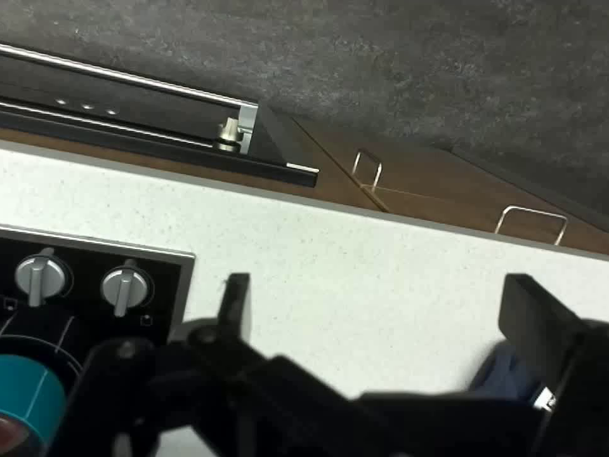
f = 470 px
**Point 552,258 — depth? Measure in centimeters.**
52.7

**Which is the closer of the two, point 441,282 or the pot @ 13,388?**
pot @ 13,388

**Give me the direct distance from point 531,87 to the pot @ 13,388. Measure in centimeters.**
140.4

**Relative to point 484,362, how far back does point 601,57 sit? Measure in centimeters.**
76.9

**the depth at point 531,87? Measure in centimeters.**
134.0

**Estimate depth: point 171,302. Measure in centimeters.**
45.7

